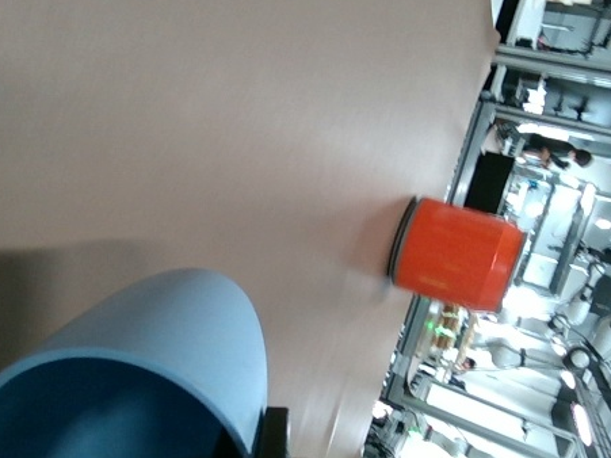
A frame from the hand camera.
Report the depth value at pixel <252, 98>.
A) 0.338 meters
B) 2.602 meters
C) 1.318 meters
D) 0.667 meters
A) 0.338 meters
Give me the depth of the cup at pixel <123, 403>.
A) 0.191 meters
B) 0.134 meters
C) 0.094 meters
A) 0.191 meters
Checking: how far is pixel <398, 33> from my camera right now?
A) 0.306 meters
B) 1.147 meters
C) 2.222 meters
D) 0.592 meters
D) 0.592 meters
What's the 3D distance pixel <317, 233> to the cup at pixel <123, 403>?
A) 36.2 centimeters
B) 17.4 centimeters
A) 36.2 centimeters
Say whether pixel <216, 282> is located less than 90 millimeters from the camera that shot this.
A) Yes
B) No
B) No
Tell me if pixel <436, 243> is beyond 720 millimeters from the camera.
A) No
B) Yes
B) Yes
